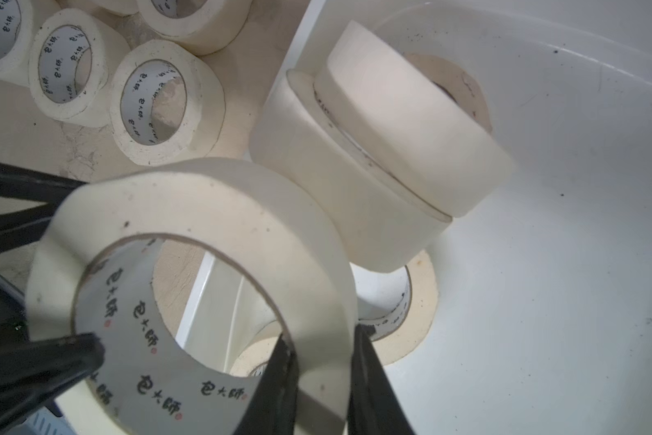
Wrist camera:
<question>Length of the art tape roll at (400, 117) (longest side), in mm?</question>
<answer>The true length of the art tape roll at (400, 117), not its pixel size, is 100 mm.</answer>
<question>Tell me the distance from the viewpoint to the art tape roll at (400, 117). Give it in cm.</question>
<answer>The z-distance from the camera to the art tape roll at (400, 117) is 11.7 cm.</answer>
